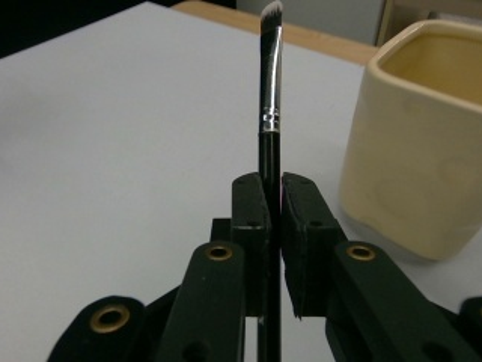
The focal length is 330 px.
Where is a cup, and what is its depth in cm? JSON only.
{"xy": [458, 119], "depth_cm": 13.2}
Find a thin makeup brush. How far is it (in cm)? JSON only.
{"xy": [268, 332], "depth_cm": 8.1}
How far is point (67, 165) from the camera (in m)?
0.295
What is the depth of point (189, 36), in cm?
48.9
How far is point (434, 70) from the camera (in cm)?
19.8
